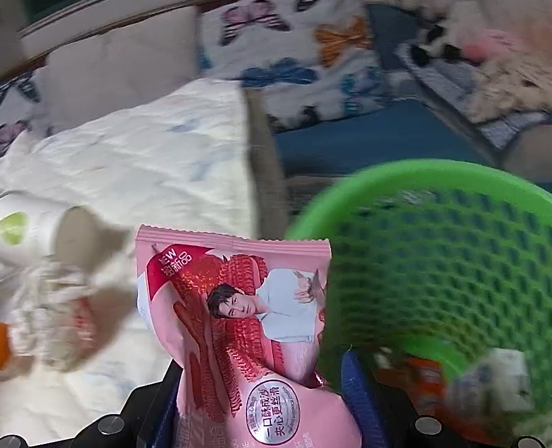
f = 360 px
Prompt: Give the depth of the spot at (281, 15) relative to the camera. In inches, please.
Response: 39.3 inches or so.

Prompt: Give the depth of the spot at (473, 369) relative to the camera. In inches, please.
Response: 11.8 inches or so.

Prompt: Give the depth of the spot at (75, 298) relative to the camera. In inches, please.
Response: 7.0 inches or so.

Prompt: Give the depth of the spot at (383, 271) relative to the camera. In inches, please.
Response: 12.6 inches or so.

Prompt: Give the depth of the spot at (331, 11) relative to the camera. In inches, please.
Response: 39.5 inches or so.

